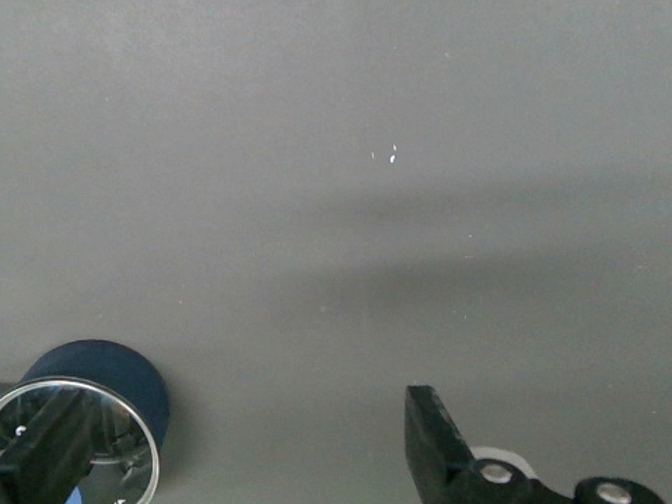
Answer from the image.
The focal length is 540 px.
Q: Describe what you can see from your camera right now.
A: I see a mostly empty, plain grey surface with a few tiny white specks and some soft shadows. A dark blue container with a clear, rimmed top is partly visible in the lower left, with a black gripper finger over it. Another black gripper part with silver screws is in the lower right.
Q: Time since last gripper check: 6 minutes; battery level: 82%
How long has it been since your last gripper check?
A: It has been 6 minutes since my last gripper check.
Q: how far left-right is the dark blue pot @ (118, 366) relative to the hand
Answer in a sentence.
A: Measured sideways from the fingers, the position of the dark blue pot @ (118, 366) is 15.5 cm to the left.
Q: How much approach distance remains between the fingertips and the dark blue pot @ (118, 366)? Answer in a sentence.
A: The along-axis distance from the fingertips to the dark blue pot @ (118, 366) works out to 36.9 cm.
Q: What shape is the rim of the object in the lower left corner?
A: The rim is round.
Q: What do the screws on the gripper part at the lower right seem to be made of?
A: They seem to be made of metal.
